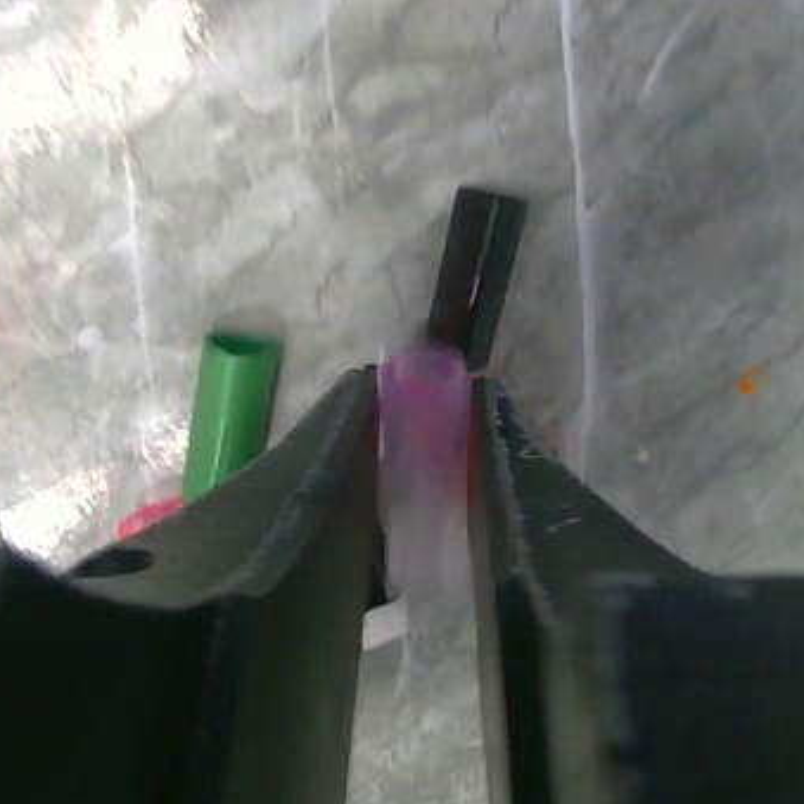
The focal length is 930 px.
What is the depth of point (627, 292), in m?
0.170
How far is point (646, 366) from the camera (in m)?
0.173
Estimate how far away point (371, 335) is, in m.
0.167
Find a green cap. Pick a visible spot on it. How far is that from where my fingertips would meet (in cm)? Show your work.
Where the fingertips would meet: at (427, 396), depth ≈ 14.9 cm
Green cap: at (238, 364), depth ≈ 15.4 cm
Ahead = object depth − fingertip depth = 15.4 − 14.9 = 0.5 cm
Right of the fingertips ≈ -3.2 cm
Down from the fingertips ≈ -0.5 cm
Straight-line distance = √(ahead² + right² + down²) = √(0.5² + (-3.2)² + (-0.5)²) = 3.3 cm
